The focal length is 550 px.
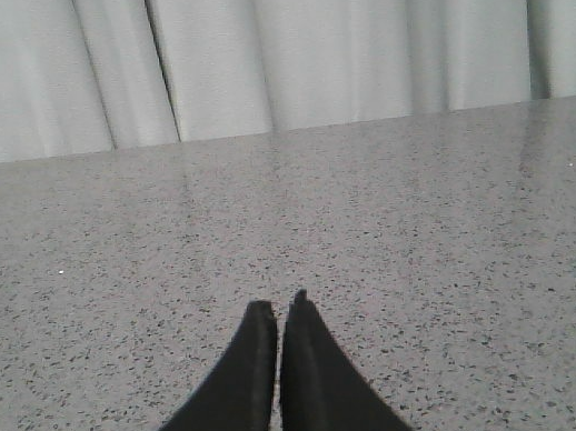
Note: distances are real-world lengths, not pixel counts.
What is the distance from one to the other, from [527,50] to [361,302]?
1.458ft

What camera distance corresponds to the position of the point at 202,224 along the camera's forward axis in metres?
0.403

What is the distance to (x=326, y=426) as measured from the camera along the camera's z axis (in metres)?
0.073

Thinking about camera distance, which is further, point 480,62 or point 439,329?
point 480,62

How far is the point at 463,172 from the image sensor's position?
17.53 inches

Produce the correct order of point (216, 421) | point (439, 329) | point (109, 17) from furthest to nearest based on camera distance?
point (109, 17), point (439, 329), point (216, 421)

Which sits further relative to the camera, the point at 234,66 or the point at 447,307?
the point at 234,66

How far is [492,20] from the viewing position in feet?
1.872

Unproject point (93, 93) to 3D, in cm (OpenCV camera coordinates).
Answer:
(-20.7, -13.0, 57.8)

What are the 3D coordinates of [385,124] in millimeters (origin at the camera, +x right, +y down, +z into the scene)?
(106, -98, 591)

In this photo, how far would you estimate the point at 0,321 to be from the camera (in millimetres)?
314

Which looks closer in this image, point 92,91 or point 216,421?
point 216,421

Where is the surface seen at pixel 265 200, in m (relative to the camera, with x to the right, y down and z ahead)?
(-0.018, -0.012, 0.434)

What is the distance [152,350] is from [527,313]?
0.601 ft

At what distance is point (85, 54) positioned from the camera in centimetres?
56.5

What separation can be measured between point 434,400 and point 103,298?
0.636 feet

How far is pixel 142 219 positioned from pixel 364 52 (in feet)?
0.987

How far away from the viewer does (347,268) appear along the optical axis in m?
0.327

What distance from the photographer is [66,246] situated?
0.395 metres

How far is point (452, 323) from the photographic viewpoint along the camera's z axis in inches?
10.60

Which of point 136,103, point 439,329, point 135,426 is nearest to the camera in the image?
point 135,426

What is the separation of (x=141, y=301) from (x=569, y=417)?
8.56 inches

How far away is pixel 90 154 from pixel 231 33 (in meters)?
0.203
